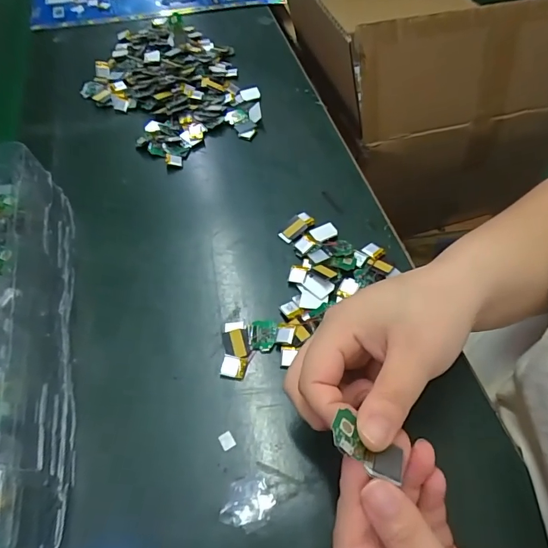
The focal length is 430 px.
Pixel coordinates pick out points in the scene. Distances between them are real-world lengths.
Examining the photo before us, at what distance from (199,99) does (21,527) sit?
42.3 centimetres

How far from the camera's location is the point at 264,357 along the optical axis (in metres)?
0.321

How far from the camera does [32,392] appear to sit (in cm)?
27.0

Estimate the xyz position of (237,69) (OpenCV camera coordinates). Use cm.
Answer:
(-4.7, -26.4, 54.8)

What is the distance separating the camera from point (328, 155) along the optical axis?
0.454 m

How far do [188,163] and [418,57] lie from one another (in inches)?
11.16

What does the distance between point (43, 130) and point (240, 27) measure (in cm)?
31.8

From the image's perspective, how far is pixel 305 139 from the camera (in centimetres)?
46.8

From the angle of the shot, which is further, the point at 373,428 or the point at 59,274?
the point at 59,274

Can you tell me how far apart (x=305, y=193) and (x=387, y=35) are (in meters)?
0.202

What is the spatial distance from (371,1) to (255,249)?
669mm

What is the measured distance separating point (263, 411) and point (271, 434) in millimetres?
16

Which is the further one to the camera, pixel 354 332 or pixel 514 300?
pixel 514 300

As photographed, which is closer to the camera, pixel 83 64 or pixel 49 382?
pixel 49 382

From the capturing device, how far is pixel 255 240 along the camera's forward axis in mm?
386

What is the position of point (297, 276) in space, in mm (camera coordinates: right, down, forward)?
(20, 2, 353)

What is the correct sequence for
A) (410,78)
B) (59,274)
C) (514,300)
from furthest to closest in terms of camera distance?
(410,78)
(59,274)
(514,300)

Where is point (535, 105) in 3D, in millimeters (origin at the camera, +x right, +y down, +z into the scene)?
(349, -225, 535)

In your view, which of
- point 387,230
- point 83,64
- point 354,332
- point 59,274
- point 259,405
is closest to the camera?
point 354,332

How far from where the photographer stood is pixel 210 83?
51.8 cm

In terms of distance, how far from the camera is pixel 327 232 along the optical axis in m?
0.380

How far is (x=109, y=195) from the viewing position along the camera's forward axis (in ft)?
1.396

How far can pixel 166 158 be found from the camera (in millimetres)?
446
